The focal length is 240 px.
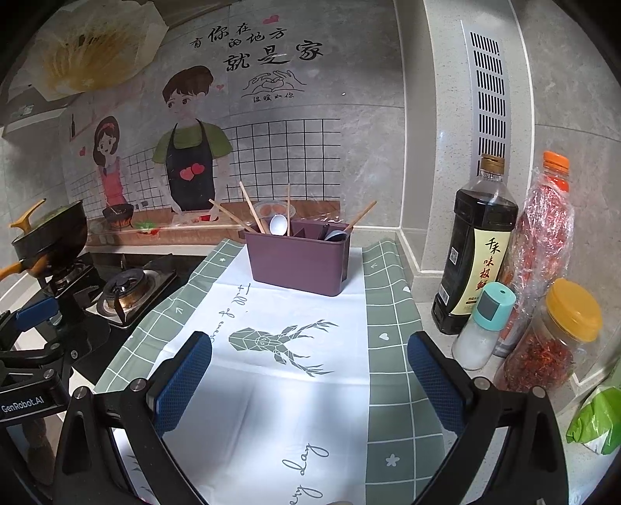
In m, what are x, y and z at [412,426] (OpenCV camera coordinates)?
(0.110, 0.173, 0.194)

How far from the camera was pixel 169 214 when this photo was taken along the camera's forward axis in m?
0.63

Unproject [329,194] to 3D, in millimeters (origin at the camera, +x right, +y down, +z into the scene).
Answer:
(47, -161, 538)

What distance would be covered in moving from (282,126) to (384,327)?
0.46 meters

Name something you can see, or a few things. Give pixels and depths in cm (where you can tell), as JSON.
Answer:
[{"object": "soy sauce bottle", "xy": [476, 249], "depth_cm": 24.6}, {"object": "purple holder", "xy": [297, 264], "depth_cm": 41.5}, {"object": "jar", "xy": [555, 342]}, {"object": "dark spoon", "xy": [335, 234], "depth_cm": 37.5}, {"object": "single chopstick", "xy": [288, 210]}, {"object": "salt shaker", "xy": [485, 326], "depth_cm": 22.3}]

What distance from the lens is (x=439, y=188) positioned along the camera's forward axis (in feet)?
1.01

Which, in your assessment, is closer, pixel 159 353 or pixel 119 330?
pixel 159 353

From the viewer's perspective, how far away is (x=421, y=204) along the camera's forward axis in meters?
0.38

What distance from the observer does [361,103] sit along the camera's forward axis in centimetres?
42.2

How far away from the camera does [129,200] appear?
0.62 meters

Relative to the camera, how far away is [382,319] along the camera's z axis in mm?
361

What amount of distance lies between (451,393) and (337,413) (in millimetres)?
206

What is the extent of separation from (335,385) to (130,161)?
81.8cm

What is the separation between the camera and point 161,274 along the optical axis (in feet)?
1.55

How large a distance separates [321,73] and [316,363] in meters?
0.55

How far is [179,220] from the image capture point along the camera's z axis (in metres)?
0.63

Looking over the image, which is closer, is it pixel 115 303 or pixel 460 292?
pixel 460 292

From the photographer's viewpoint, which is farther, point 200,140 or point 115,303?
point 200,140
